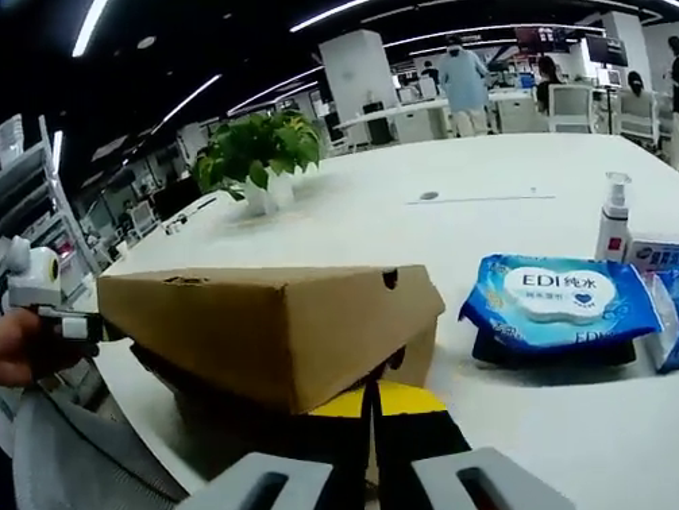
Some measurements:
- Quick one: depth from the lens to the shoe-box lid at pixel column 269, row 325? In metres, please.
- Roughly 0.082 metres
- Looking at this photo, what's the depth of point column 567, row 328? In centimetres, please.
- Roughly 15.5 centimetres
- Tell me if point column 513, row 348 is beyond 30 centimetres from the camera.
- No
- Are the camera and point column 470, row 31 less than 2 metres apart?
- No
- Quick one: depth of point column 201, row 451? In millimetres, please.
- Roughly 213 millimetres
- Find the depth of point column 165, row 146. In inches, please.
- Roughly 198.7 inches
